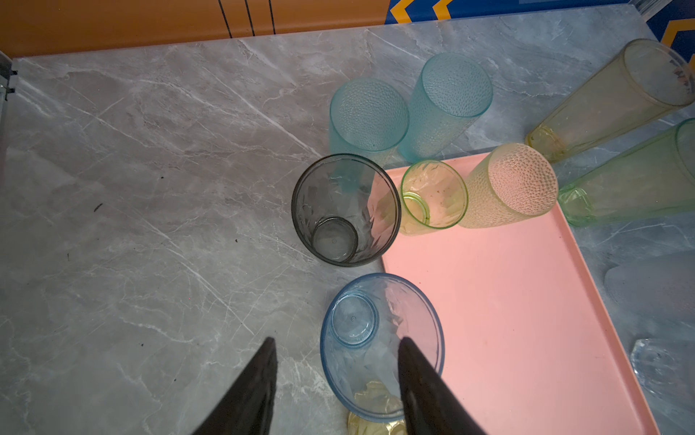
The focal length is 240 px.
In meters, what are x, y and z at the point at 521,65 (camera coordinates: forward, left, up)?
(0.432, -0.322, 0.247)

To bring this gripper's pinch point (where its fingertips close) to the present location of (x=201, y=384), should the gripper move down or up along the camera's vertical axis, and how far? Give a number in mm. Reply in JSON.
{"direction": "down", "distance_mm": 120}

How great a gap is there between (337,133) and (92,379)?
0.344m

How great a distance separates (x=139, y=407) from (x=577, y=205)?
572 millimetres

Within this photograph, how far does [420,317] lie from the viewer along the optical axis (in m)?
0.169

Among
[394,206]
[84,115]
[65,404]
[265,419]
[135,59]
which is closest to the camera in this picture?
[265,419]

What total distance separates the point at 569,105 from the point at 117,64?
24.60 inches

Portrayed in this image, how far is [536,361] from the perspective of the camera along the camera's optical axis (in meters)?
0.296

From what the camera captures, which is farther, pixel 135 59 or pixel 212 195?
pixel 135 59

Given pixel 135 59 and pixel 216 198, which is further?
pixel 135 59

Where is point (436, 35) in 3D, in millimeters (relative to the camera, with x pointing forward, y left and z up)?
(432, -171, 295)

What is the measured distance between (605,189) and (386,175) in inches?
12.03

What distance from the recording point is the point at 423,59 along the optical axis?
414mm

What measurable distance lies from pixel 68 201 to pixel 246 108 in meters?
0.241

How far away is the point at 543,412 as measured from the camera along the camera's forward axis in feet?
0.924

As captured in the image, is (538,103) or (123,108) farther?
(538,103)

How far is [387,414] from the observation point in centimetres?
15.0

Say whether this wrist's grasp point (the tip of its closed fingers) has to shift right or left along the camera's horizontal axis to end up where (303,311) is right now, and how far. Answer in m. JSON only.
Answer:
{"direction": "left", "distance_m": 0.043}

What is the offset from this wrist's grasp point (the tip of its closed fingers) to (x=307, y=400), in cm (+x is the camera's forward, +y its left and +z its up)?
(17.0, 3.5, -14.0)

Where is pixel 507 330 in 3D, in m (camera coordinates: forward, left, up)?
(0.302, -0.208, -0.136)

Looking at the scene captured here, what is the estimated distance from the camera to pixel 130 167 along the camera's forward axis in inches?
12.39

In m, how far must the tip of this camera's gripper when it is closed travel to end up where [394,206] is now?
0.118

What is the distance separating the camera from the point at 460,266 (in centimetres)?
31.8

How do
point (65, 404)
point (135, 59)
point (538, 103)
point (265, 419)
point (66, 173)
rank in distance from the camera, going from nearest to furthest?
point (265, 419)
point (65, 404)
point (66, 173)
point (135, 59)
point (538, 103)

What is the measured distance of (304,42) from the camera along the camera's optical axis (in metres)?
0.398

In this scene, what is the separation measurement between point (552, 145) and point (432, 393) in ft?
1.375

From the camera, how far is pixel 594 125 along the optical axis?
11.60 inches
